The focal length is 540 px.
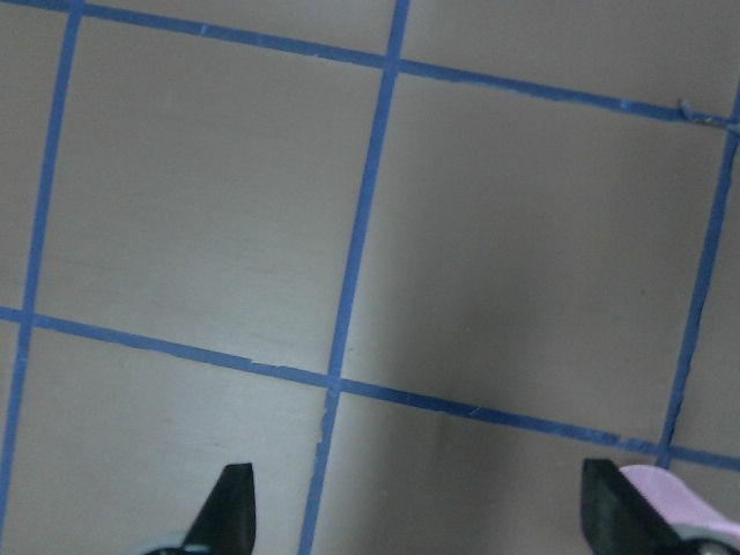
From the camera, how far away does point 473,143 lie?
385 millimetres

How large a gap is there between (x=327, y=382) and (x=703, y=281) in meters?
0.278

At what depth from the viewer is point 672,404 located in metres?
0.383

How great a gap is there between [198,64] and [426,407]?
0.304m

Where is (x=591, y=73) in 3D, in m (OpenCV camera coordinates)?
(0.154, -0.146, 0.379)

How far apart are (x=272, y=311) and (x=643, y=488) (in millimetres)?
283

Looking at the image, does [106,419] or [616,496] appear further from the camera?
[106,419]

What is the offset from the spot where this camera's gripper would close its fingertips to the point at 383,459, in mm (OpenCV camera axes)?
(-5, 76, 236)

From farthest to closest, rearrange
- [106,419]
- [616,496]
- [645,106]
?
[106,419] → [645,106] → [616,496]

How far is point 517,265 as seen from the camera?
38.6cm

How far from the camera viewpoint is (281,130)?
0.393 metres

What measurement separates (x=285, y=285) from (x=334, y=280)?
0.122 ft

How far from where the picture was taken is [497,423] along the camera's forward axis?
39.1 centimetres

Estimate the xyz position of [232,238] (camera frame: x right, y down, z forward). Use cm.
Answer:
(-10.4, -3.0, 39.8)

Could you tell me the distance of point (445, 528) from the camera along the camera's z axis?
396 millimetres

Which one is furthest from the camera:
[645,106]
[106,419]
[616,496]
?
[106,419]

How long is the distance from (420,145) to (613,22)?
0.160 meters

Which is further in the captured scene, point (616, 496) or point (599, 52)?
point (599, 52)

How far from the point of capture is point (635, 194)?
1.246ft

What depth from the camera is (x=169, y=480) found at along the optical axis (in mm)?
408

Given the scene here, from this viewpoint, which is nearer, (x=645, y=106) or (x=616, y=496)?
(x=616, y=496)

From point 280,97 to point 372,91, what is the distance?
0.068 m

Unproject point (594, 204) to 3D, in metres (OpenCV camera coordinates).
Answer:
(0.158, -0.054, 0.382)

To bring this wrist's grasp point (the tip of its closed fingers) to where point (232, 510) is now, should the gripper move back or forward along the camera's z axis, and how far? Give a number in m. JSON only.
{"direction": "back", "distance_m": 0.036}

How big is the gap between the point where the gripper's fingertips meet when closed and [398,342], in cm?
23.3

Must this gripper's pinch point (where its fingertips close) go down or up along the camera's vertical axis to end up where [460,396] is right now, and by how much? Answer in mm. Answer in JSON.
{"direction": "down", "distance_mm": 28}

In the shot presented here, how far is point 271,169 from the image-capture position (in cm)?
39.5
